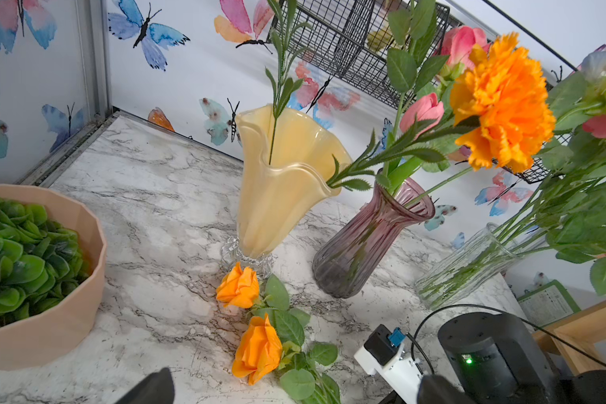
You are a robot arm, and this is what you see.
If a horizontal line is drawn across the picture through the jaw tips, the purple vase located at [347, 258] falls above it.
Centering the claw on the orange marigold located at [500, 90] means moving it 118 millimetres to the right and 89 millimetres up.
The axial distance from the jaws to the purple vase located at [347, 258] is 308 millimetres.
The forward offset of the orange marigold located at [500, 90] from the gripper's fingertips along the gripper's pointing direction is 108 millimetres.
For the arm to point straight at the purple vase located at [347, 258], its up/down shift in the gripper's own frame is 138 millimetres down.
